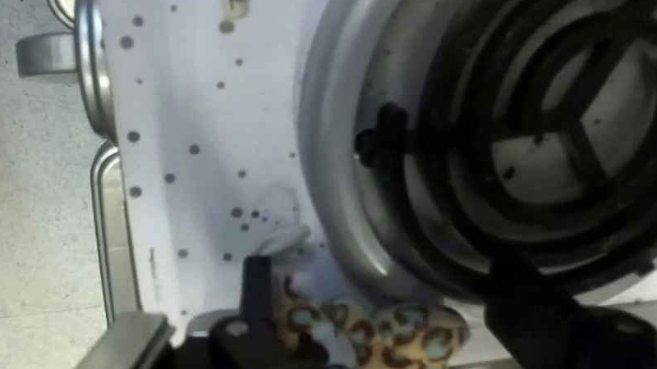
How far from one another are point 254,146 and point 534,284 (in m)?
0.075

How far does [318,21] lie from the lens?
0.472 feet

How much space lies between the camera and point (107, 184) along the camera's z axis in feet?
0.916

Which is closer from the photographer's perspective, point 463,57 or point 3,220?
point 463,57

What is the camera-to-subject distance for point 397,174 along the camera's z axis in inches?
5.98

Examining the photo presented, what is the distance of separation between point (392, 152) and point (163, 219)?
6.1cm

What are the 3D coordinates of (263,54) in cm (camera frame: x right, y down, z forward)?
(-1.6, -3.1, 14.4)

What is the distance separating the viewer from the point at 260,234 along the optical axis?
0.163 m

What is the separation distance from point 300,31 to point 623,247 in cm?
11.0

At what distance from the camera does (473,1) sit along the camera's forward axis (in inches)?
5.60

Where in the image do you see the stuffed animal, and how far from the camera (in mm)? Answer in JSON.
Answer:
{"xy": [404, 355], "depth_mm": 146}

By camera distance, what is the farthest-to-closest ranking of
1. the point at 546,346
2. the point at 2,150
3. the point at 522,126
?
the point at 2,150 → the point at 522,126 → the point at 546,346

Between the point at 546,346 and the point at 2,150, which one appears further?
the point at 2,150

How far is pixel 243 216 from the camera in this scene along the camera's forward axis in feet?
0.524

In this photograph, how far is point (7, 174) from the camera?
27.18 inches

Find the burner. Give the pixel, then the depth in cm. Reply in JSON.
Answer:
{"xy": [552, 121], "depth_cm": 15.6}

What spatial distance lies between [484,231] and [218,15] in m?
0.088

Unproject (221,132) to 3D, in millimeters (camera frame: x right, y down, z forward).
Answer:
(-27, -13, 149)

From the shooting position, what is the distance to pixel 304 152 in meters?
0.154
